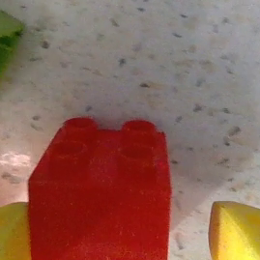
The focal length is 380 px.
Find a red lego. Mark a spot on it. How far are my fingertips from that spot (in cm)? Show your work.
Where the fingertips would meet: at (123, 221), depth: about 9.3 cm
Red lego: at (100, 222), depth: about 8.2 cm
Forward = object depth - fingertip depth = 8.2 - 9.3 = -1.1 cm
Right of the fingertips: about -0.5 cm
Down from the fingertips: about -0.4 cm
Straight-line distance = sqrt(forward^2 + right^2 + down^2) = sqrt((-1.1)^2 + (-0.5)^2 + (-0.4)^2) = 1.3 cm
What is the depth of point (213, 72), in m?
0.10
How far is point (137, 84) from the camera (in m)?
0.11
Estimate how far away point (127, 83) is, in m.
0.11
